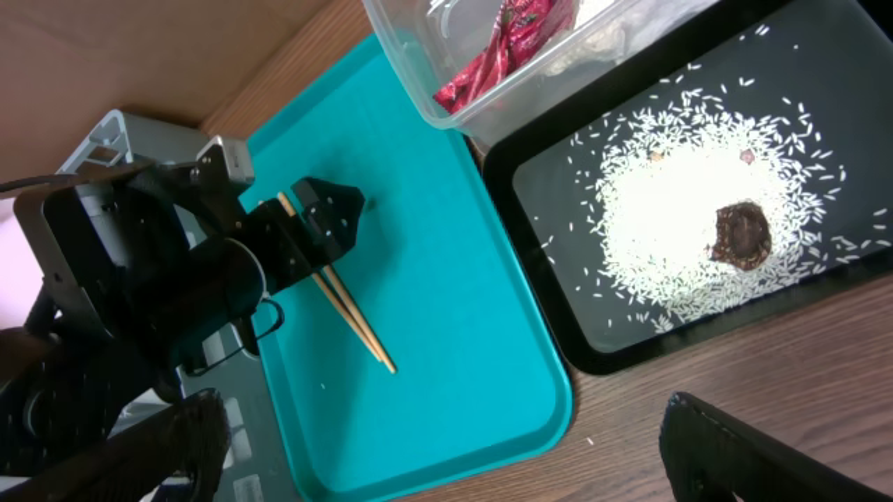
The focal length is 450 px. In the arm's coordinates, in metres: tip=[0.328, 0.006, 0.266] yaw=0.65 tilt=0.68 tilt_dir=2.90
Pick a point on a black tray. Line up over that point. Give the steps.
Black tray: at (844, 49)
Spot straight below the gripper: (610, 324)
Gap right in the image ≈ 0.143 m
Gap up in the image ≈ 0.176 m
Image right, in the arm's axes = (cos(yaw), sin(yaw)) = (cos(0.65), sin(0.65)) = (0.796, 0.605)
Image up, in the arm's axes = (-sin(yaw), cos(yaw)) = (-0.605, 0.796)
Move = gap right × image right + gap up × image up = 0.143 × (0.796, 0.605) + 0.176 × (-0.605, 0.796) = (0.007, 0.227) m
Goal = tip + move = (0.328, 0.006) + (0.007, 0.227) = (0.335, 0.233) m
Distance to move = √(0.007² + 0.227²) = 0.227 m
Lined up to begin with (within 0.02 m)? 0.227 ≥ 0.02, so no
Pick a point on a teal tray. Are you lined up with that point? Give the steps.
Teal tray: at (388, 434)
Spot straight below the gripper: (610, 324)
Gap right in the image ≈ -0.199 m
Gap up in the image ≈ -0.109 m
Image right, in the arm's axes = (cos(yaw), sin(yaw)) = (cos(0.65), sin(0.65)) = (0.796, 0.605)
Image up, in the arm's axes = (-sin(yaw), cos(yaw)) = (-0.605, 0.796)
Move = gap right × image right + gap up × image up = -0.199 × (0.796, 0.605) + (-0.109) × (-0.605, 0.796) = (-0.092, -0.207) m
Goal = tip + move = (0.328, 0.006) + (-0.092, -0.207) = (0.236, -0.201) m
Distance to move = √((-0.092)² + (-0.207)²) = 0.227 m
Lined up (within 0.02 m)? 0.227 ≥ 0.02, so no
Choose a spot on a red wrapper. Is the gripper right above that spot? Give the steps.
Red wrapper: at (525, 35)
Spot straight below the gripper: (610, 324)
Gap right in the image ≈ -0.045 m
Gap up in the image ≈ 0.206 m
Image right, in the arm's axes = (cos(yaw), sin(yaw)) = (cos(0.65), sin(0.65)) = (0.796, 0.605)
Image up, in the arm's axes = (-sin(yaw), cos(yaw)) = (-0.605, 0.796)
Move = gap right × image right + gap up × image up = -0.045 × (0.796, 0.605) + 0.206 × (-0.605, 0.796) = (-0.160, 0.137) m
Goal = tip + move = (0.328, 0.006) + (-0.160, 0.137) = (0.168, 0.143) m
Distance to move = √((-0.160)² + 0.137²) = 0.211 m
Lined up (within 0.02 m)? 0.211 ≥ 0.02, so no
